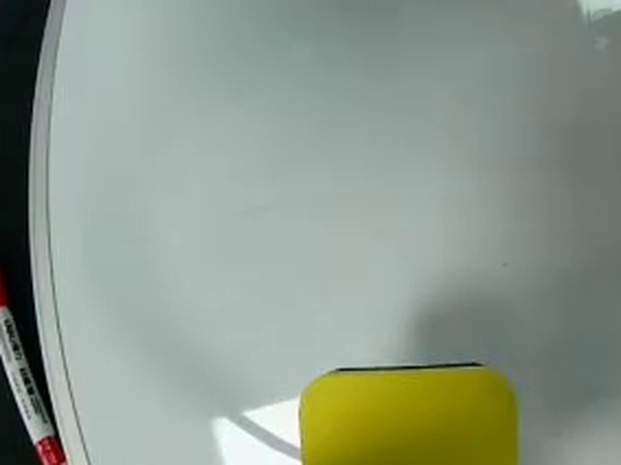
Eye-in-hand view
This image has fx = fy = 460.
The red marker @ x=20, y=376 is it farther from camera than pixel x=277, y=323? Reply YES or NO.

YES.

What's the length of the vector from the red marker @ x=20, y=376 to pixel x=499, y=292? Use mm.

254 millimeters.

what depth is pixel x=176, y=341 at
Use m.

0.198 meters.

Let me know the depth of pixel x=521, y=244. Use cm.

17.1 centimeters.

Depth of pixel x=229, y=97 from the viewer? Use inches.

8.6 inches.

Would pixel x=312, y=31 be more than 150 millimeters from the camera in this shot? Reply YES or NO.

YES.

